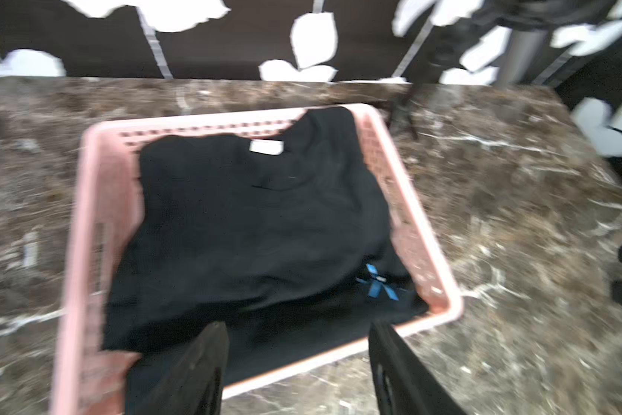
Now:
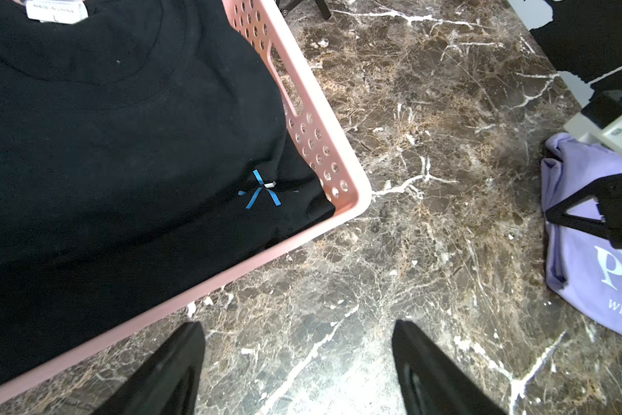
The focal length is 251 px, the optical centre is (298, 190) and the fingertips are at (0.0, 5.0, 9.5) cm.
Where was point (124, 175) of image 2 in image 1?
[287, 252]
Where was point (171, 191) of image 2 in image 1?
[315, 270]
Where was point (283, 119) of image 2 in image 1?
[389, 227]
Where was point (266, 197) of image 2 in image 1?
[383, 290]
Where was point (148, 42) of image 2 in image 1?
[311, 168]
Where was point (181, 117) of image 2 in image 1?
[323, 217]
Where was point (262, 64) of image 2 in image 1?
[380, 189]
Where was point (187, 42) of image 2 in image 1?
[334, 171]
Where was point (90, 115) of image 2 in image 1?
[273, 210]
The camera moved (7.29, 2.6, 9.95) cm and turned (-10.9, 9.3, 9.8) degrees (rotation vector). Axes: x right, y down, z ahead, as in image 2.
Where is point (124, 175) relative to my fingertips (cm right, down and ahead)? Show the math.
Match in image 1: (287, 252)
Lens distortion: small
Corrected for the turn = (287, 252) rotated by (10.9, -9.3, -9.8) degrees = (253, 208)
Parallax in x = 253 - 124 = 129 px
Pixels from centre = 253 - 298 = -45 px
Depth = (focal length * move right - pixels from centre * move ahead) / parallax = (251 * 7.29 - (-45) * 9.95) / 129 = (1829.79 - (-447.75)) / 129 = 2277.54 / 129 = 17.7 cm
Right of the camera = (x - centre x) * depth / focal length = (124 - 298) * 17.7 / 251 = -12.3 cm
Down from the camera = (y - centre y) * depth / focal length = (175 - 190) * 17.7 / 251 = -1.1 cm
Offset = (right, down, depth) - fingertips = (-12.3, -1.1, 17.7) - (0.0, 5.0, 9.5) = (-12.3, -6.1, 8.2) cm
Between the fingers? no
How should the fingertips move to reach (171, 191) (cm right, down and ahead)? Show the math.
Match in image 1: (315, 270)
Lens distortion: small
Corrected for the turn = (315, 270) rotated by (10.9, -9.3, -9.8) degrees = (283, 219)
Parallax in x = 283 - 171 = 112 px
Pixels from centre = 283 - 298 = -15 px
Depth = (focal length * move right - pixels from centre * move ahead) / parallax = (251 * 7.29 - (-15) * 9.95) / 112 = (1829.79 - (-149.25)) / 112 = 1979.04 / 112 = 17.7 cm
Right of the camera = (x - centre x) * depth / focal length = (171 - 298) * 17.7 / 251 = -9.0 cm
Down from the camera = (y - centre y) * depth / focal length = (191 - 190) * 17.7 / 251 = 0.1 cm
Offset = (right, down, depth) - fingertips = (-9.0, 0.1, 17.7) - (0.0, 5.0, 9.5) = (-9.0, -4.9, 8.2) cm
Between the fingers? no
